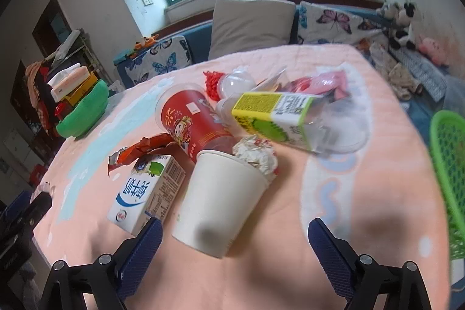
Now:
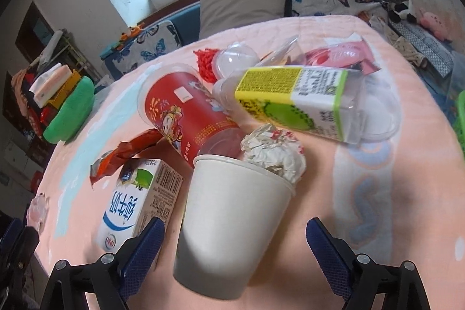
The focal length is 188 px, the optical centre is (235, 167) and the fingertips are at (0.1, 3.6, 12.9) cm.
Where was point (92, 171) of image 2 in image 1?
[110, 161]
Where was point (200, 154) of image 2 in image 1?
[202, 150]
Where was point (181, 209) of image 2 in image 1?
[182, 195]
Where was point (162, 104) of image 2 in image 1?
[176, 113]
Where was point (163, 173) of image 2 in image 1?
[172, 166]
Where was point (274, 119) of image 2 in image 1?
[260, 133]
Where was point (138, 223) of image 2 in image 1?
[147, 201]
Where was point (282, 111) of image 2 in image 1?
[266, 127]
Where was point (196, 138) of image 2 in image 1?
[200, 141]
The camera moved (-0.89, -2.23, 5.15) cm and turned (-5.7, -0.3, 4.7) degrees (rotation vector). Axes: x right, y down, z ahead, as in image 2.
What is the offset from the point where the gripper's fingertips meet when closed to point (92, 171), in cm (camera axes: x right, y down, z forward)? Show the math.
Same point in image 1: (110, 161)
Lens distortion: too large to triangulate
Depth ~ 17.8 cm
Right of the camera ~ -17.2 cm
Down from the camera ~ 0.5 cm
From the fingertips = (right, down, depth) - fingertips = (-17.2, 0.5, 17.8) - (0.1, 3.6, 12.9) = (-17.3, -3.1, 4.9) cm
Would the fingertips close on that exact spot? no
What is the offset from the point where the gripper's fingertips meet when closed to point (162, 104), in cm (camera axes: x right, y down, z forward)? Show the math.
Same point in image 1: (176, 113)
Lens distortion: too large to triangulate
Depth ~ 16.6 cm
Right of the camera ~ -7.1 cm
Down from the camera ~ -6.1 cm
From the fingertips = (right, down, depth) - fingertips = (-7.1, -6.1, 16.6) - (0.1, 3.6, 12.9) = (-7.2, -9.7, 3.7) cm
Would the fingertips close on that exact spot? no
